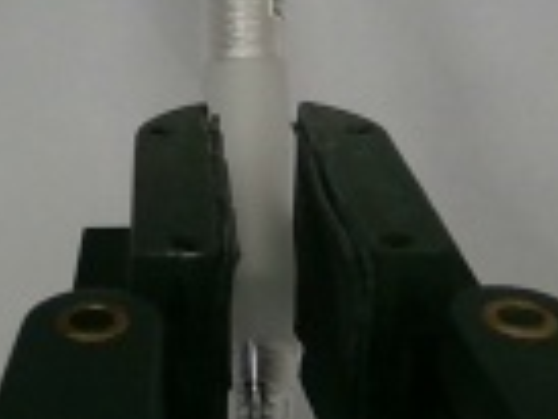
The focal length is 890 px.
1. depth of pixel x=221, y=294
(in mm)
78
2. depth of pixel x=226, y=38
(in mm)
101
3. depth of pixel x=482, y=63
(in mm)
176
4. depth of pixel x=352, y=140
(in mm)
98
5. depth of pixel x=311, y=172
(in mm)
93
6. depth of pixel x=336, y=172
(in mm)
90
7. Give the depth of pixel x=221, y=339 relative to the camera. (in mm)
79
